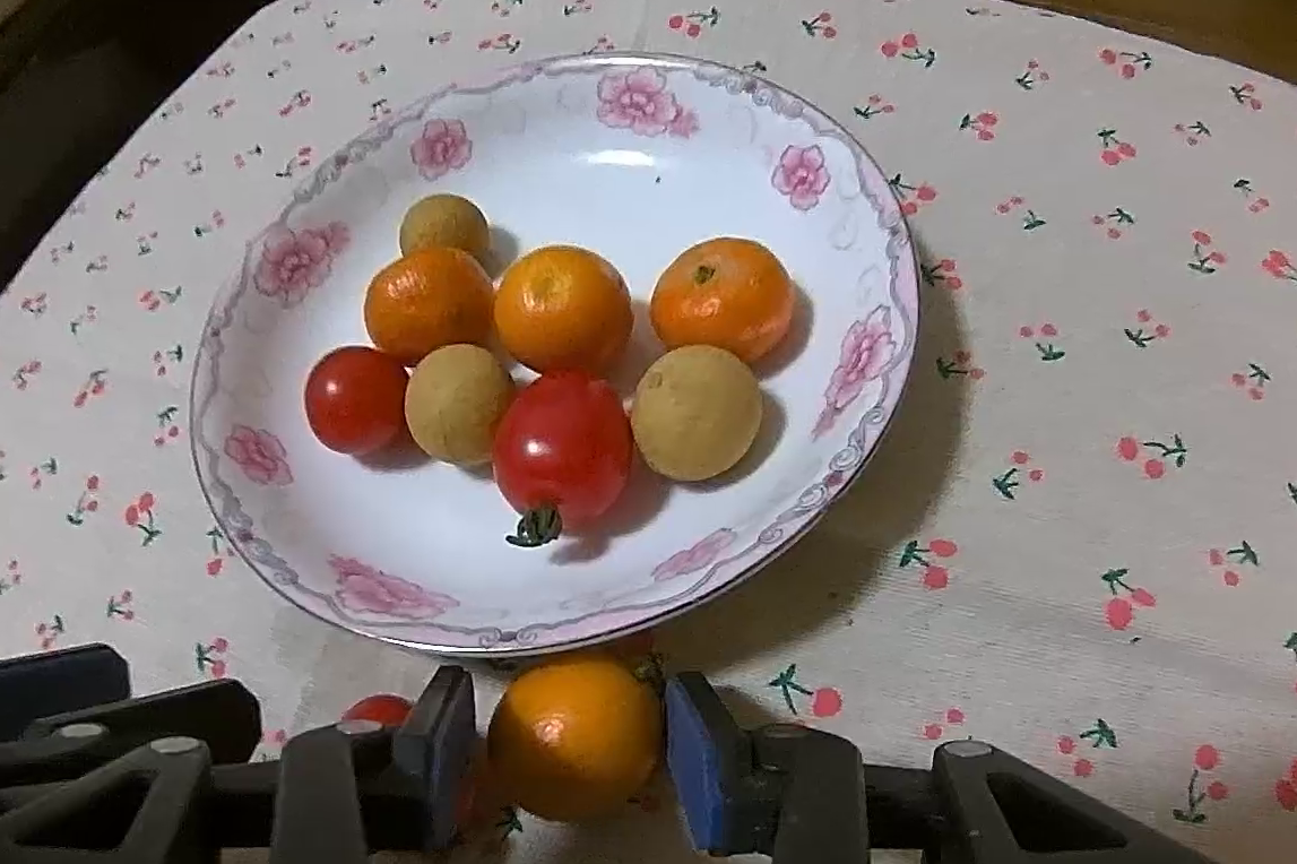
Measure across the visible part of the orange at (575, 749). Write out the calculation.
Actual size: about 2.8 cm
Edges: (575, 655), (575, 822)
Size in the image = 822 - 655 = 167 px
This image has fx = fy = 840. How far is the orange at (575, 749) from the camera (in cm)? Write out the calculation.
Depth = focal length * actual size / size in the image = 840 * 2.8 / 167 = 14.1 cm
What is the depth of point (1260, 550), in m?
0.15
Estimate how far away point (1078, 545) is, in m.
0.17
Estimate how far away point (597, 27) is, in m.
0.30
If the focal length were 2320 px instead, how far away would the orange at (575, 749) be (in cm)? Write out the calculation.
Depth = focal length * actual size / size in the image = 2320 * 2.8 / 167 = 38.9 cm
